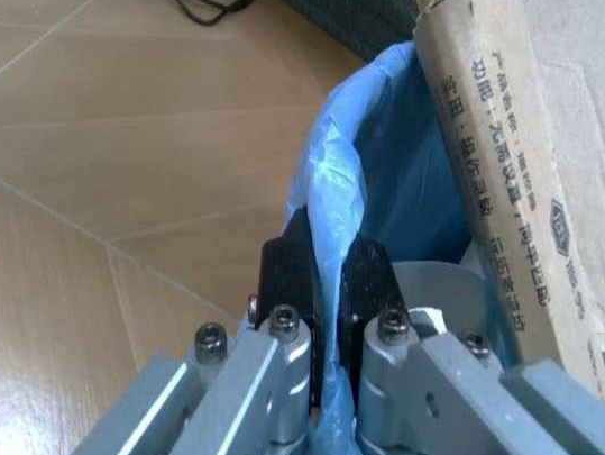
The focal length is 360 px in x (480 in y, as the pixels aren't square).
The cardboard at pixel (542, 151) or point (24, 327), which one's closer?
A) point (24, 327)
B) the cardboard at pixel (542, 151)
B
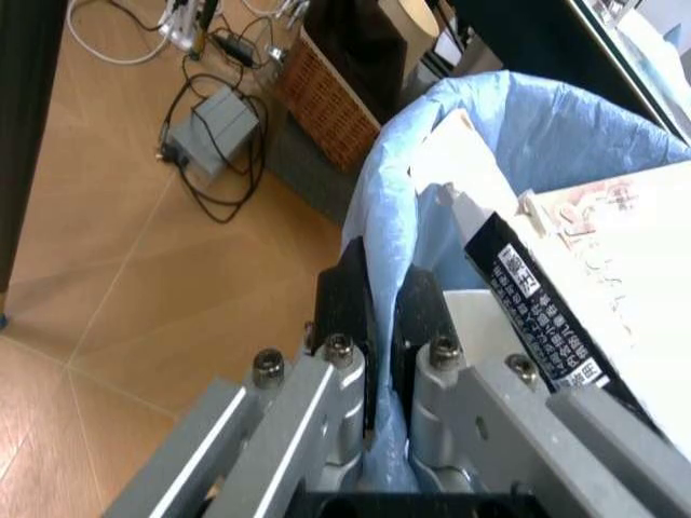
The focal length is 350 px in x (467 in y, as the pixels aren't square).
Point (99, 23) or point (383, 48), which one's closer?
A) point (383, 48)
B) point (99, 23)
B
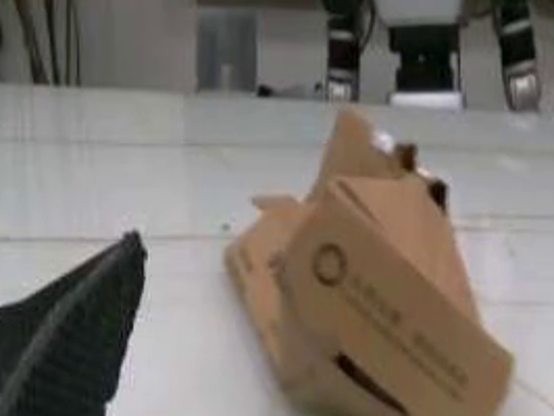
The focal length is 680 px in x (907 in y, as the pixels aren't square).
Point (80, 148) or point (432, 254), which one's closer?
A) point (80, 148)
B) point (432, 254)
B
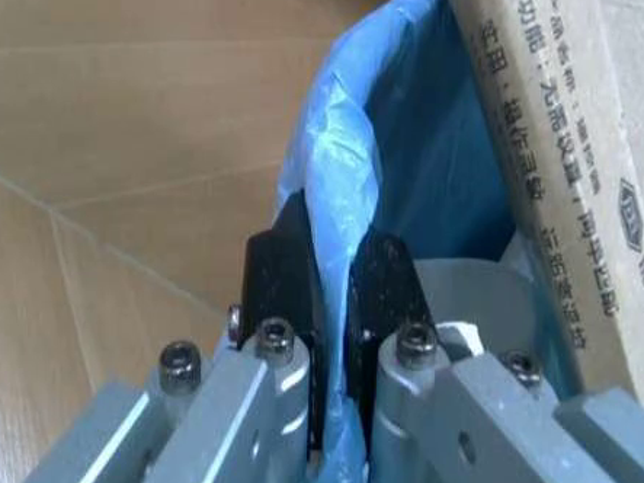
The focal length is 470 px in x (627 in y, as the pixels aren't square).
The cardboard at pixel (574, 131) or point (231, 176), which one's closer?
A) point (231, 176)
B) the cardboard at pixel (574, 131)
B
